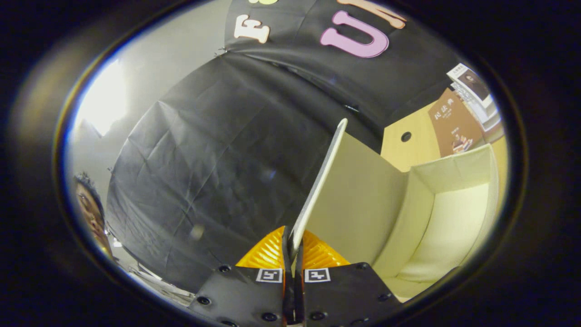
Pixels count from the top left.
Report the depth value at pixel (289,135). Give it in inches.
About 26.9in

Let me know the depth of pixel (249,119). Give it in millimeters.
About 644mm

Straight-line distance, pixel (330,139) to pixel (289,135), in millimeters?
About 217mm

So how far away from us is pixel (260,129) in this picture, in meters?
About 0.650m

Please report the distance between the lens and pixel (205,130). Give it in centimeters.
About 58.0cm

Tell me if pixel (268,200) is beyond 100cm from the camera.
No

